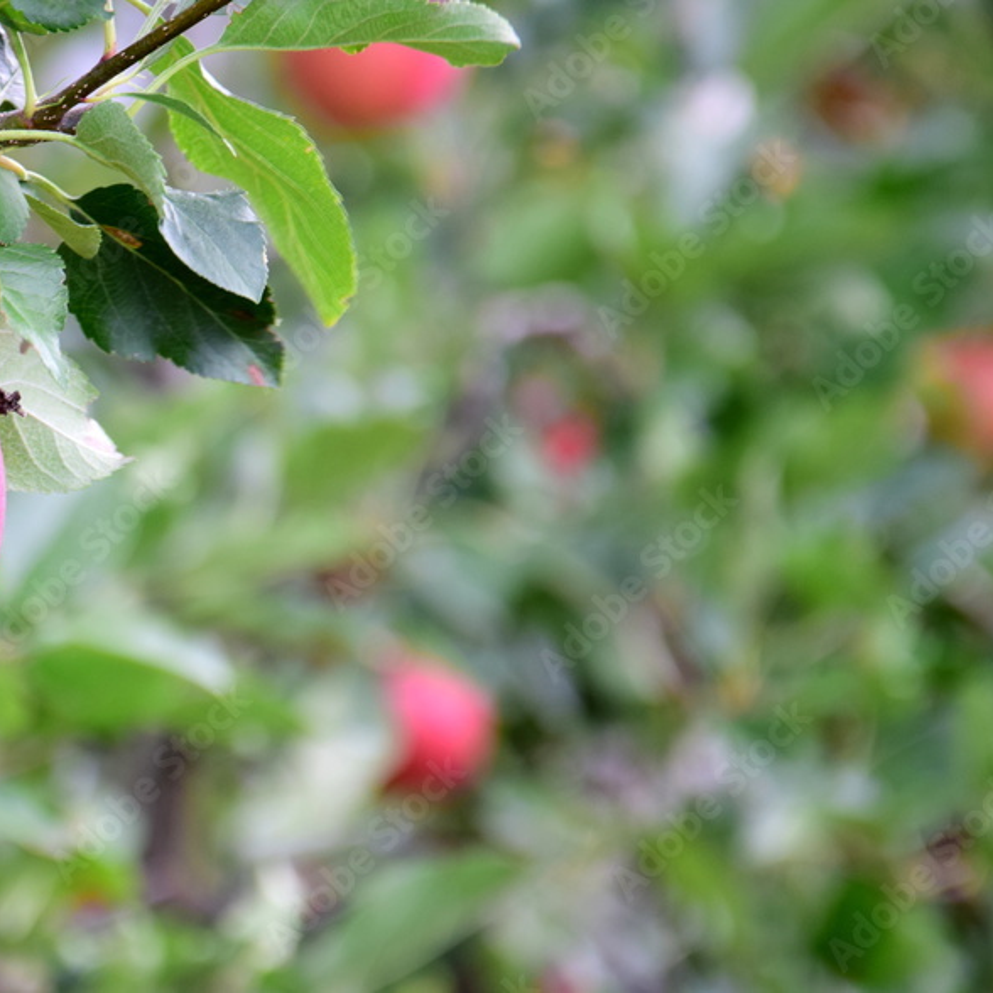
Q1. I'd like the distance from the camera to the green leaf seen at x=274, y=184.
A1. 471mm

